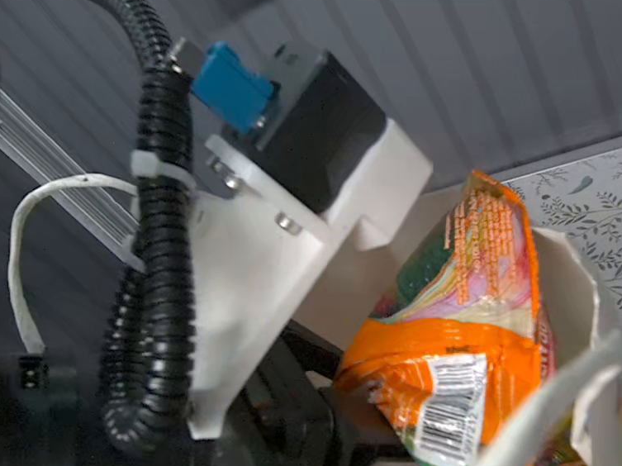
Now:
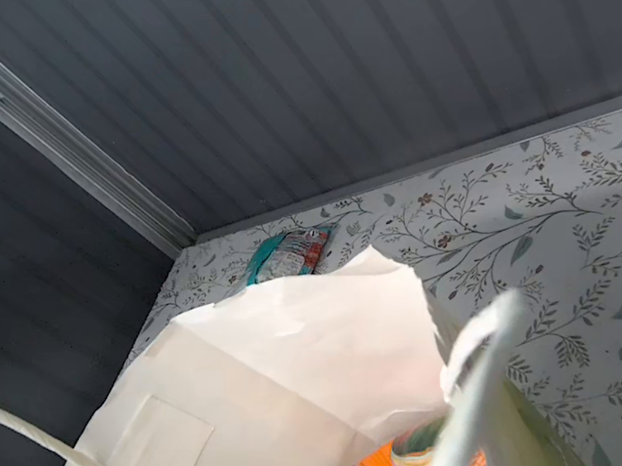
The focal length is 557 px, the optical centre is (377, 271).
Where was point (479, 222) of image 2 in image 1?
hidden
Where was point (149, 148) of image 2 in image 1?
hidden
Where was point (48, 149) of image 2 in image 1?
[40, 175]
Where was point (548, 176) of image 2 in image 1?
hidden
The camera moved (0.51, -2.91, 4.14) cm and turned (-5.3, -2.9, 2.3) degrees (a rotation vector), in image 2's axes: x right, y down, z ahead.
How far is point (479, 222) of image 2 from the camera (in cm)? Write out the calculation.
Match in image 1: hidden, so can't triangulate
Depth by eye ≈ 56.2 cm
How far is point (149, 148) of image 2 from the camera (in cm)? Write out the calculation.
Match in image 1: hidden, so can't triangulate
Depth by eye ≈ 83.1 cm
